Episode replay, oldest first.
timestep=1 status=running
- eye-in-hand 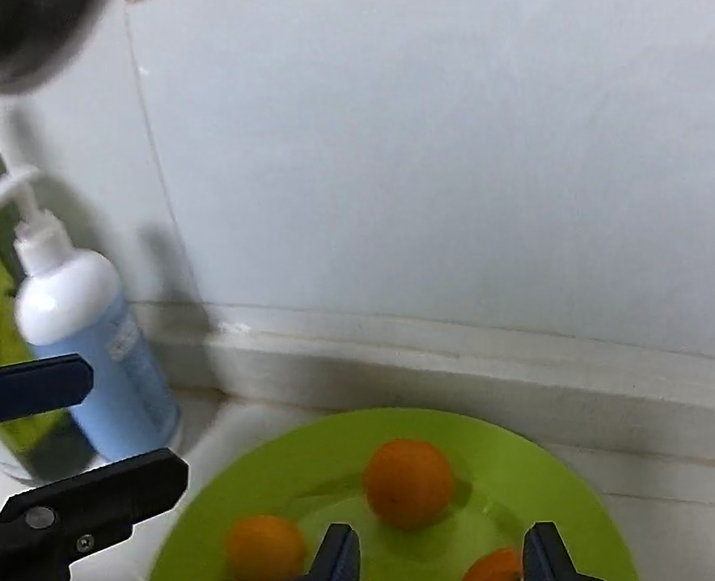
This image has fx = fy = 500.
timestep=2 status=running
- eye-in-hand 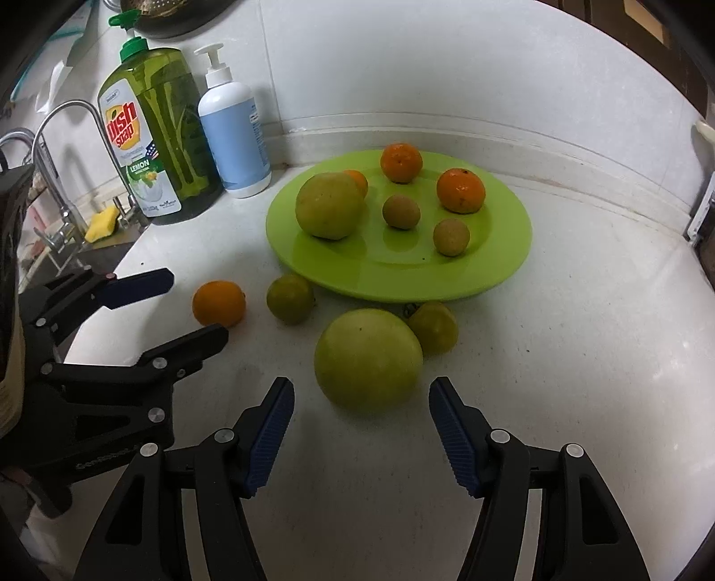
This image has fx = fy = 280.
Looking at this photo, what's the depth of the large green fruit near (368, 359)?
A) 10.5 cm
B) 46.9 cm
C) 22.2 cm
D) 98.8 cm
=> A) 10.5 cm
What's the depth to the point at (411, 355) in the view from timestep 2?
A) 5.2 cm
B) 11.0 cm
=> B) 11.0 cm
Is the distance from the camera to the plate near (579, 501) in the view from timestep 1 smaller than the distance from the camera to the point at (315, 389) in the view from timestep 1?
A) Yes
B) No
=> A) Yes
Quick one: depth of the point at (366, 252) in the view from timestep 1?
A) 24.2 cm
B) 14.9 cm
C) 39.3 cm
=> A) 24.2 cm
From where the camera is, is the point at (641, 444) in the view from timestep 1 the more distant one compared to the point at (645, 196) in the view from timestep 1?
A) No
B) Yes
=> B) Yes
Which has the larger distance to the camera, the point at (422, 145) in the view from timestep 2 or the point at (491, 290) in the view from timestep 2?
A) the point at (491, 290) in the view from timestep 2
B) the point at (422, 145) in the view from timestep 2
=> B) the point at (422, 145) in the view from timestep 2
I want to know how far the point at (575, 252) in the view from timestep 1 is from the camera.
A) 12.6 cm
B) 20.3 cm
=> B) 20.3 cm
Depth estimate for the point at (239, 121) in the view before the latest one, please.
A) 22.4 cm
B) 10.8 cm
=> A) 22.4 cm
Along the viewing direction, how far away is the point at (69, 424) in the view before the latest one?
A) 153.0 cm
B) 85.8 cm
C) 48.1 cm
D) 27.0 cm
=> D) 27.0 cm
